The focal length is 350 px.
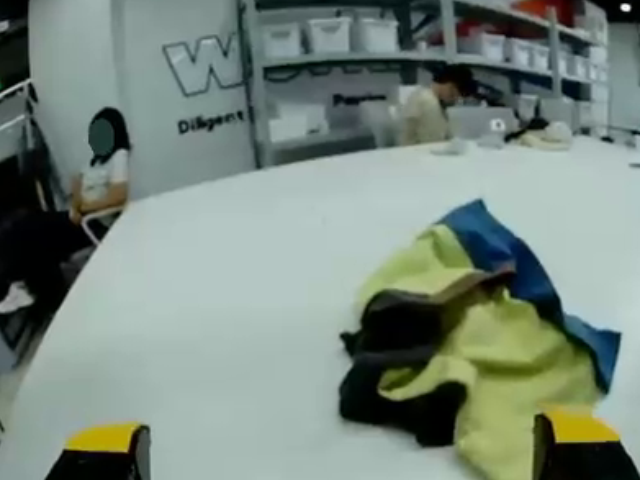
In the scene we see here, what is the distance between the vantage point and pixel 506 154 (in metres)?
1.046

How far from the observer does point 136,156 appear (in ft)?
7.723

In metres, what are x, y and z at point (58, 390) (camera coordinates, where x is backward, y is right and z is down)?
(-0.272, -0.289, 0.156)

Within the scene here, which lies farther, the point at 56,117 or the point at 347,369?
the point at 56,117

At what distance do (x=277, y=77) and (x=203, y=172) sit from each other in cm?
94.6

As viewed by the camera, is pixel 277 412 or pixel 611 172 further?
pixel 611 172

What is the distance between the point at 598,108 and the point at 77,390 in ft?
17.699

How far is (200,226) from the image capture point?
678 mm

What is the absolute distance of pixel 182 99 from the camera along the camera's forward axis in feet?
7.741

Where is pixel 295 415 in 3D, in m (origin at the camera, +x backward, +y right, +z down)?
(-0.241, -0.020, 0.133)

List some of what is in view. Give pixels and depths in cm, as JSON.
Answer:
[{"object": "wide white desk", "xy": [233, 313], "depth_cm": 38.1}]

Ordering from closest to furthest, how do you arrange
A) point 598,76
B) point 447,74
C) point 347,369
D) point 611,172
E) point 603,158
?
1. point 347,369
2. point 611,172
3. point 603,158
4. point 447,74
5. point 598,76

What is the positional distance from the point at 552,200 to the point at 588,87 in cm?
436.9

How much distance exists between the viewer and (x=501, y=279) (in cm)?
30.1

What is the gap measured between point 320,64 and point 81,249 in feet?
7.303

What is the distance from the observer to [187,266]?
514mm

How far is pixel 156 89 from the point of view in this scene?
226.0cm

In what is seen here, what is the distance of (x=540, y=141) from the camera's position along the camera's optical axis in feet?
3.793
